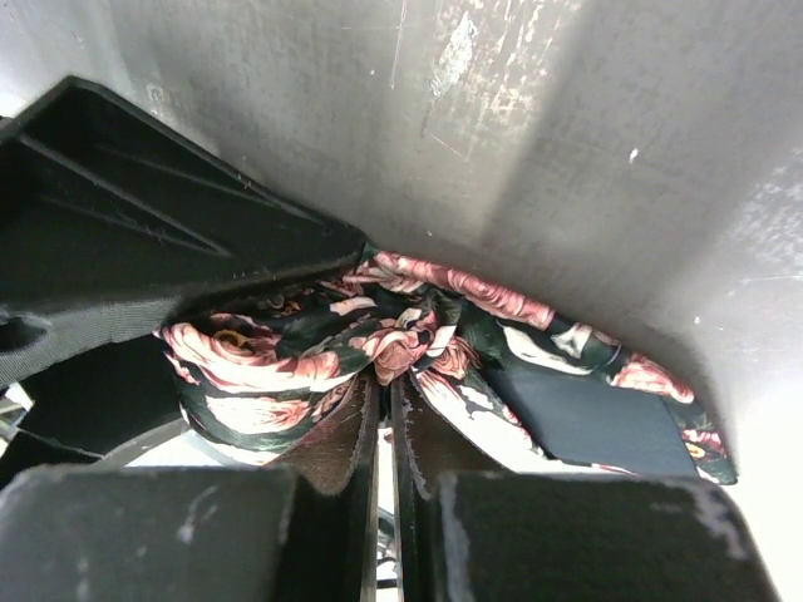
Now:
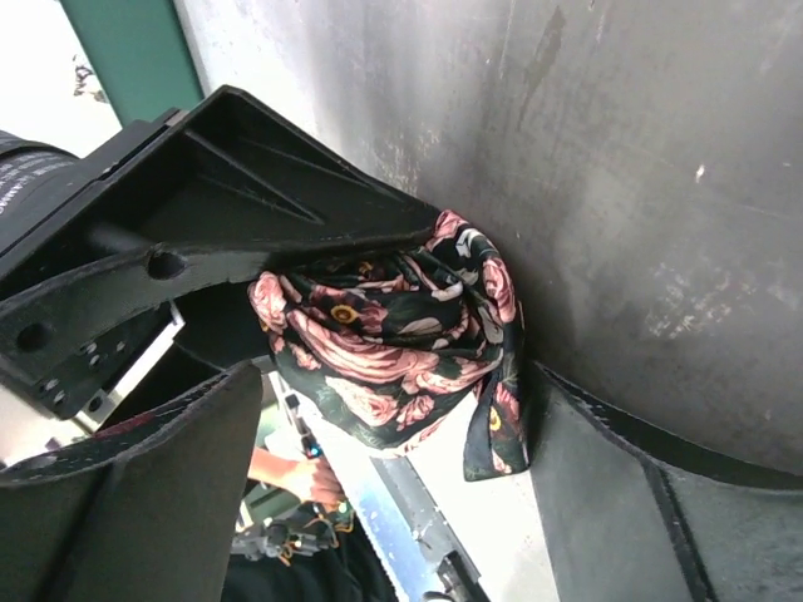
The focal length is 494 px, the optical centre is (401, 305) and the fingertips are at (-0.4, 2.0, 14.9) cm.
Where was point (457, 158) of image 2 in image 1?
[336, 173]
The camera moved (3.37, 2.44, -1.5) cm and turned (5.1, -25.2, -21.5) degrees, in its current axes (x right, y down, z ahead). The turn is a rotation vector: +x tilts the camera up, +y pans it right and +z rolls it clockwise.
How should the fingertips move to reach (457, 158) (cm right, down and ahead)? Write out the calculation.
In image 1: (336, 173)
Lens distortion: small
Without the rotation = (336, 173) rotated by (-5.1, 25.2, 21.5) degrees = (601, 239)
Parallax in x = 601 - 457 = 144 px
Pixels from centre = 601 - 401 = 200 px
Depth = (focal length * move right - pixels from centre * move ahead) / parallax = (494 * 3.37 - 200 * (-1.5)) / 144 = (1664.78 - (-300)) / 144 = 1964.78 / 144 = 13.6 cm
Right of the camera = (x - centre x) * depth / focal length = (457 - 401) * 13.6 / 494 = 1.5 cm
Down from the camera = (y - centre y) * depth / focal length = (158 - 305) * 13.6 / 494 = -4.0 cm
Offset = (right, down, depth) - fingertips = (1.5, -4.0, 13.6) - (-0.4, 2.0, 14.9) = (1.9, -6.0, -1.3) cm
Between the fingers? no
